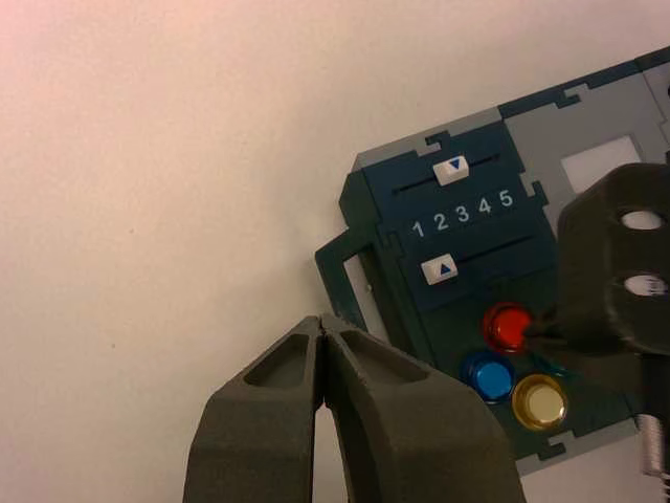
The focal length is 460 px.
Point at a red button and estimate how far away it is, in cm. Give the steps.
Location: (505, 322)
Edge pixels: (500, 350), (511, 303)
Size in the image = sqrt((511 - 500)**2 + (350 - 303)**2) = 48 px
True size ~ 2.9 cm
Depth = focal length * true size / size in the image = 460 * 2.9 / 48 = 27.8 cm
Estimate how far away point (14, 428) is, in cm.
36.0
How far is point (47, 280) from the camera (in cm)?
37.5
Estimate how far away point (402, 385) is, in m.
0.087
